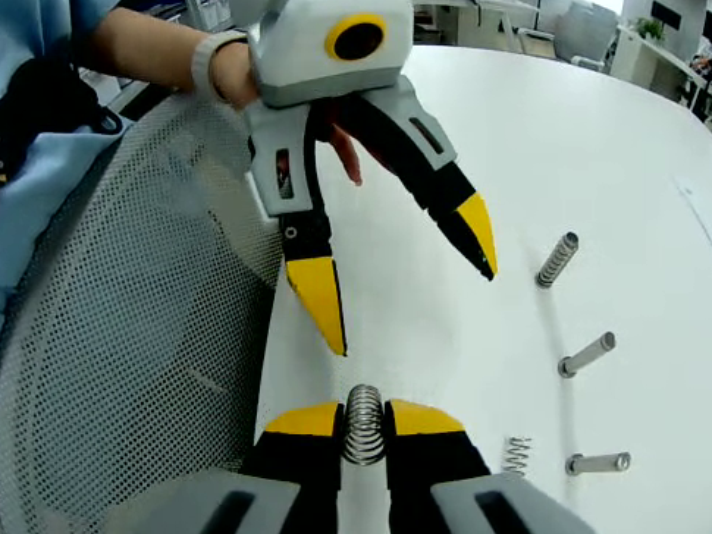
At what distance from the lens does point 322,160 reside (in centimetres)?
34.6

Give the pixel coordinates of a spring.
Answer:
(360,424)

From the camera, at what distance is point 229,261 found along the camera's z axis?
27.3 centimetres

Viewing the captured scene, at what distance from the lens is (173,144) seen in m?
0.22

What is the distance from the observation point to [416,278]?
0.812 ft

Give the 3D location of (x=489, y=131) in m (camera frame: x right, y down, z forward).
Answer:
(0.177, -0.180, 0.355)

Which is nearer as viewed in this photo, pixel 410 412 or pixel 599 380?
pixel 410 412

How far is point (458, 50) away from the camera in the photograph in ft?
1.82

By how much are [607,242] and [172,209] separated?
415 millimetres

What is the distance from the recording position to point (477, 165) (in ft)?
1.04

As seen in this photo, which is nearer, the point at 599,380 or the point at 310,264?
the point at 310,264

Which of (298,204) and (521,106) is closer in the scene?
(298,204)

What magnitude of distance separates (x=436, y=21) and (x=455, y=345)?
3772 mm

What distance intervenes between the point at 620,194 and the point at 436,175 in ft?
1.03

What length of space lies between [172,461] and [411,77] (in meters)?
0.61

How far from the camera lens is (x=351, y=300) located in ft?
0.80

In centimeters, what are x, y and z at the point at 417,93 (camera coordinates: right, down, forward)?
(9.6, -27.6, 42.8)

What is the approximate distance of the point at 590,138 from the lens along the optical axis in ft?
1.12
